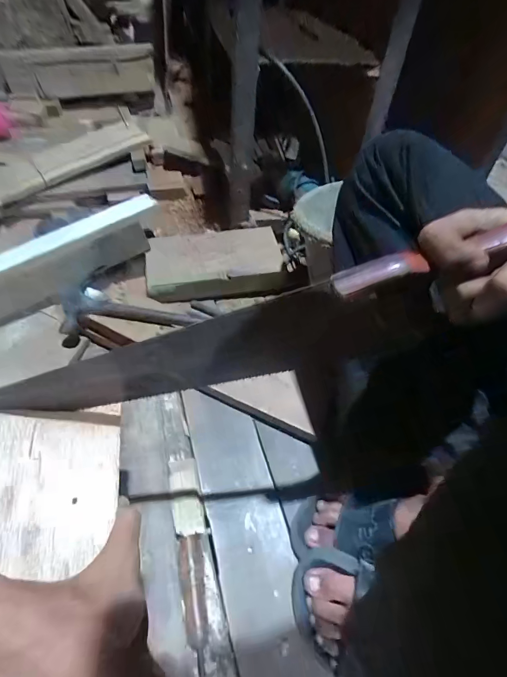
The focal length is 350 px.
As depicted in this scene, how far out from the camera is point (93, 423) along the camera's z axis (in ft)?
1.063

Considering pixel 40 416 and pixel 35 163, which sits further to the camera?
pixel 35 163

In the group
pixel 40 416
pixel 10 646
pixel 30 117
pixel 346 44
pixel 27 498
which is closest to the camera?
pixel 10 646

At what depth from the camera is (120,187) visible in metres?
0.838

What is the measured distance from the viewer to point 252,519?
1.583 ft

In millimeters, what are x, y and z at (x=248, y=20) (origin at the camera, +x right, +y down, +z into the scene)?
(-8, -507, 555)

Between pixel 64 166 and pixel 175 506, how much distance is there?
820 millimetres

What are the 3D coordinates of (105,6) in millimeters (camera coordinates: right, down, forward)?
(-470, -1052, 1101)

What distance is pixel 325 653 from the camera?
0.383m

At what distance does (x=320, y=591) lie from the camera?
405mm

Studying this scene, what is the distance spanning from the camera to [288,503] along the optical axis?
49.2cm

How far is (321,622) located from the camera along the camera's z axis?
396mm

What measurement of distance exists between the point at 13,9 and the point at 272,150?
0.824 m

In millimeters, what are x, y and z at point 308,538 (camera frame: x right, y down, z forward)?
(71, 261, 453)

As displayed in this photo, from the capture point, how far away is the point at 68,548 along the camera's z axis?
0.264 metres

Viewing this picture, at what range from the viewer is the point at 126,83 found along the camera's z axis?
121.9 cm

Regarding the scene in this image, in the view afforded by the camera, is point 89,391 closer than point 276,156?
Yes

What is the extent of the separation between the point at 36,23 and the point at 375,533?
1.514 m

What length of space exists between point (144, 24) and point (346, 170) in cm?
114.9

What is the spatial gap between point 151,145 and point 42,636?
1.007 metres

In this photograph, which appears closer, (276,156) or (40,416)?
(40,416)

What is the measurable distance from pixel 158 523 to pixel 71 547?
198 millimetres

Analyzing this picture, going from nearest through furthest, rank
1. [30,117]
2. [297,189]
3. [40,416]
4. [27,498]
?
[27,498] → [40,416] → [297,189] → [30,117]
